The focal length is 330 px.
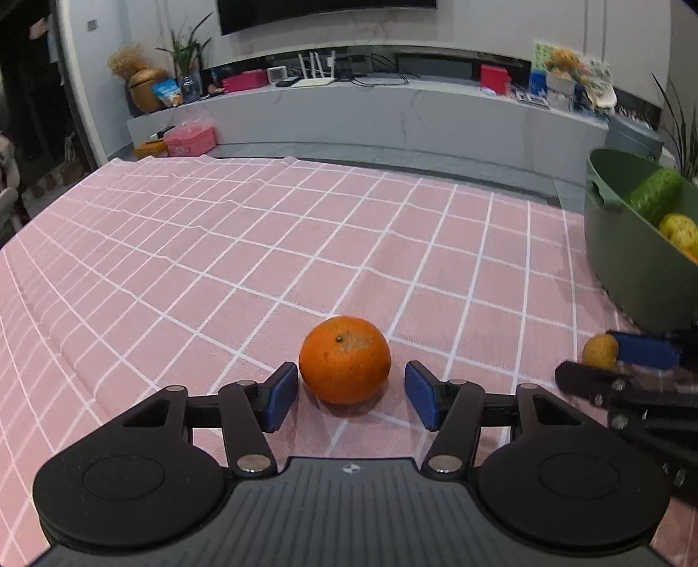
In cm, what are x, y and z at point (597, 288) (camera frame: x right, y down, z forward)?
(18.7, -0.2, 19.6)

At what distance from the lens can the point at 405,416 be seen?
14.9 centimetres

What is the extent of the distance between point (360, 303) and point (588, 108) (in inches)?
60.60

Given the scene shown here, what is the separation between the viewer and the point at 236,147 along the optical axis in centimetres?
159.9

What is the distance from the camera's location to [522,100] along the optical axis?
1045 mm

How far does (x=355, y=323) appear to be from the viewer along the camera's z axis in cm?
14.9

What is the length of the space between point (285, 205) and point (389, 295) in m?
0.151

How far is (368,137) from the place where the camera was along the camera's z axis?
1408 millimetres

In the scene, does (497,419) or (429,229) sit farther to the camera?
(429,229)

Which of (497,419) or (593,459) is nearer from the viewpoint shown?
(593,459)

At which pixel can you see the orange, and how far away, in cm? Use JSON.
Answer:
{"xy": [345, 360], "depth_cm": 13.6}

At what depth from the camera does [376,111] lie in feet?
4.249

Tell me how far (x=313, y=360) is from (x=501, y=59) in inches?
65.97

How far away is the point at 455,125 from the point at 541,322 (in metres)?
1.303

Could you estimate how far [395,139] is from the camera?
1.367m

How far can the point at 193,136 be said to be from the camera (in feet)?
4.981

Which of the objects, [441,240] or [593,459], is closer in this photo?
[593,459]

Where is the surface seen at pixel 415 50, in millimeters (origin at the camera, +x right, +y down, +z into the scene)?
(317, -1194, 1270)
